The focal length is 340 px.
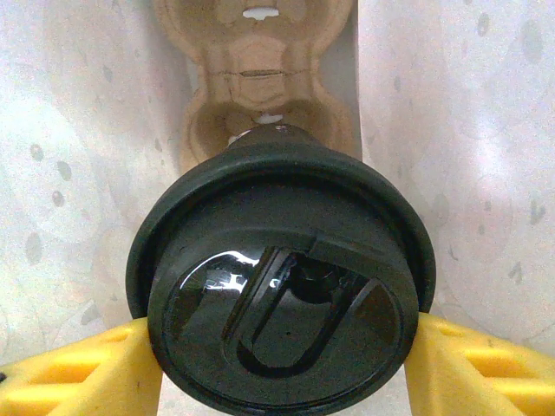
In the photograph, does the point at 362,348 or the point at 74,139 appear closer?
the point at 362,348

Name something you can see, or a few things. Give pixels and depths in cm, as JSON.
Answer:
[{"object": "takeout coffee", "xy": [282, 295], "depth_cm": 7.7}, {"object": "brown cardboard cup carrier", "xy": [260, 78], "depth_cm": 18.1}]

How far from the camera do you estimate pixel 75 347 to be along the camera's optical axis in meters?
0.07

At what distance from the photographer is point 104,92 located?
0.14 m

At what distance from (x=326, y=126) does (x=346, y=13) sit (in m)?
0.06

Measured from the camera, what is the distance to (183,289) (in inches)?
3.00

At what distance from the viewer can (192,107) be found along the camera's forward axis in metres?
0.19

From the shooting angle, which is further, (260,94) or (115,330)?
(260,94)

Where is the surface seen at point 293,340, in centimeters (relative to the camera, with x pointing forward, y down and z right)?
(8.2, 3.2, 0.4)

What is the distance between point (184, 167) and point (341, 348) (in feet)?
0.51

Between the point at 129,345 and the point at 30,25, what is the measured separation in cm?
10.3

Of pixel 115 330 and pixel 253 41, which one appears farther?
pixel 253 41

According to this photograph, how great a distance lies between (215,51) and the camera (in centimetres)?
17.8

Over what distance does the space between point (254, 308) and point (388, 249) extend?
34 millimetres

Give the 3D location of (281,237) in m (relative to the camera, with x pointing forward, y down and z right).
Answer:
(0.070, 0.006, 0.001)

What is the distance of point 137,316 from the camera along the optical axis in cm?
9.9

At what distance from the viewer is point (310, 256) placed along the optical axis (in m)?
0.07

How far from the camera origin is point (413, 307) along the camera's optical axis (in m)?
0.08
